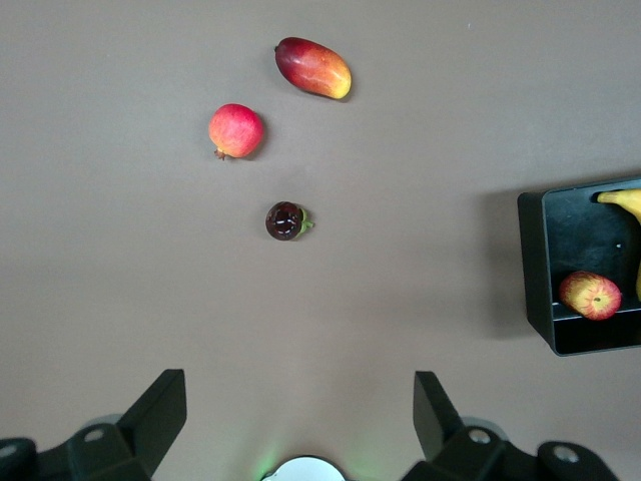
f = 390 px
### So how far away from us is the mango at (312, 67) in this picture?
about 557 millimeters

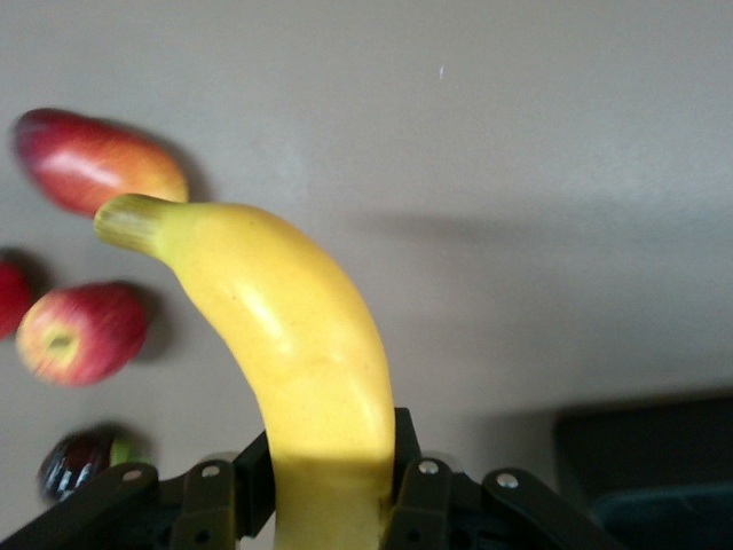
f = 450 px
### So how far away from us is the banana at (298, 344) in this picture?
about 111 millimeters

